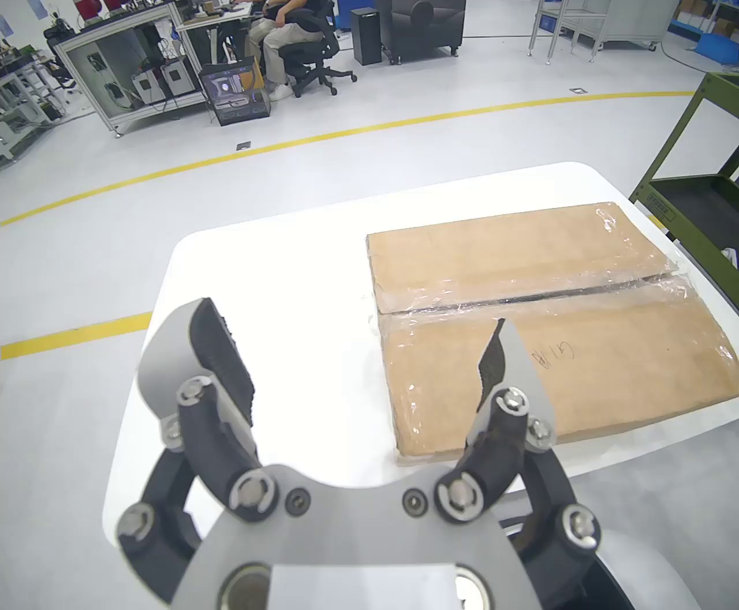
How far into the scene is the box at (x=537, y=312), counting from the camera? 0.243 meters.
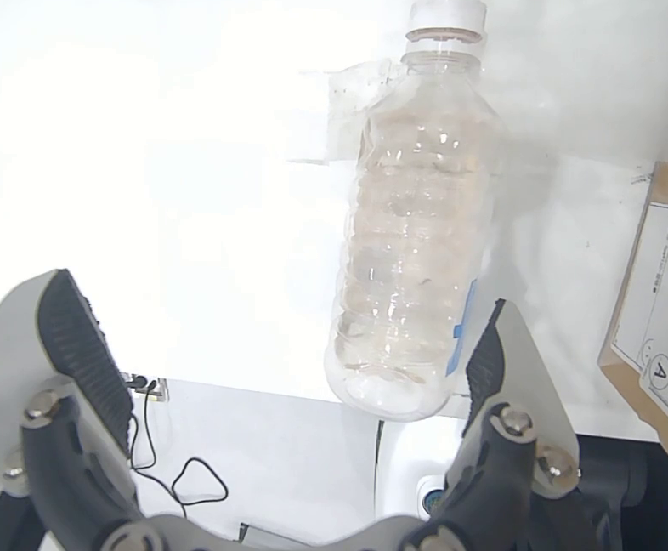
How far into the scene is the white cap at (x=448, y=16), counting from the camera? 0.153 meters.
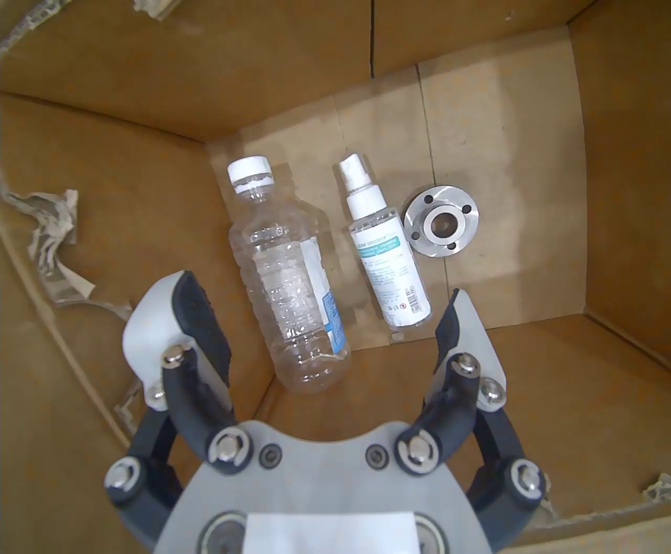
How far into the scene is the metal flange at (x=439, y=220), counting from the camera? 0.198 meters.
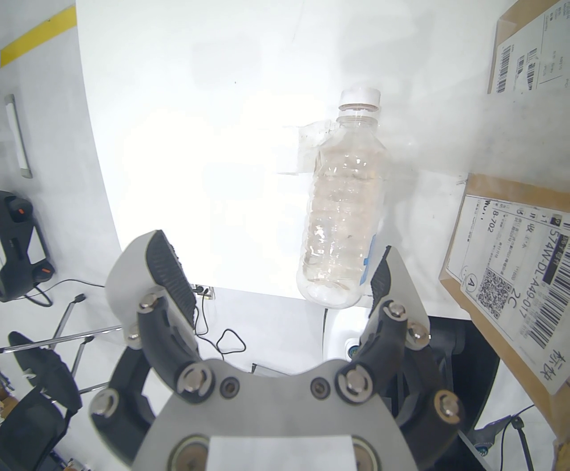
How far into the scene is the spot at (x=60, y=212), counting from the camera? 1.193 meters.
